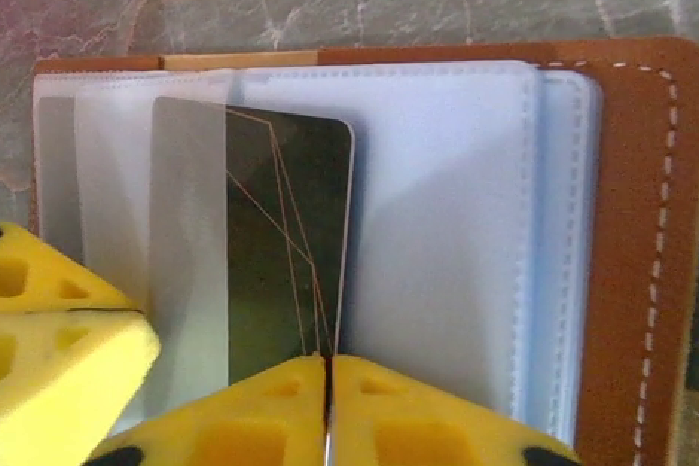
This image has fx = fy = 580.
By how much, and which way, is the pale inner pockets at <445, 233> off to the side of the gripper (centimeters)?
1.6 cm right, more or less.
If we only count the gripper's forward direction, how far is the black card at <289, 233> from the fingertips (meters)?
About 0.015 m.
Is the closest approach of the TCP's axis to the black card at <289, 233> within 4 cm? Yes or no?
yes
